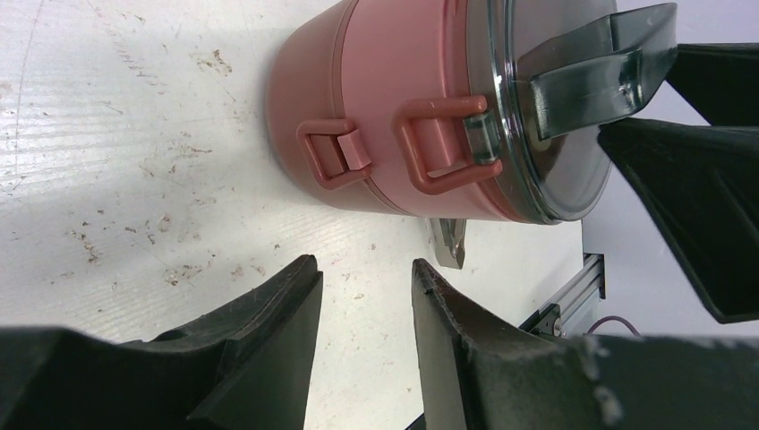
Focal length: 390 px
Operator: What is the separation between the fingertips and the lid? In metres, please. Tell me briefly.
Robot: Approximately 0.101m.
